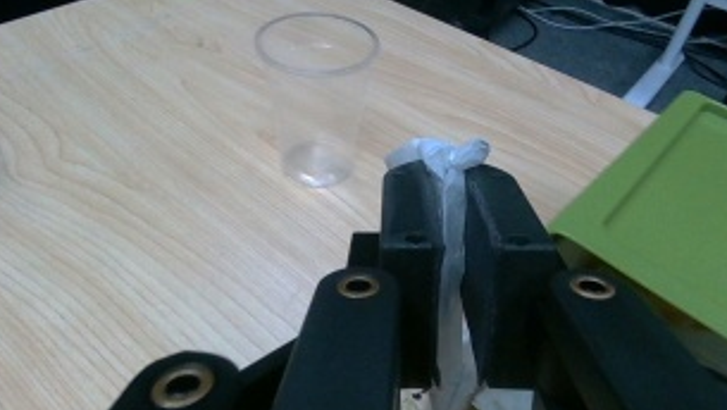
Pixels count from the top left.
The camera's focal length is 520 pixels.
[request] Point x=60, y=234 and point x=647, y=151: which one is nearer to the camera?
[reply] Point x=647, y=151.
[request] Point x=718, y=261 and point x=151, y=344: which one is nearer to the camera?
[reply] Point x=718, y=261.
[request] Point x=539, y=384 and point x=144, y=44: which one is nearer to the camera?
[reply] Point x=539, y=384.
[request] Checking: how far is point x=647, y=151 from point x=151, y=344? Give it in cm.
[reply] Around 23.9 centimeters.
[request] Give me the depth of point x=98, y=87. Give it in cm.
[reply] Around 40.8 centimeters.
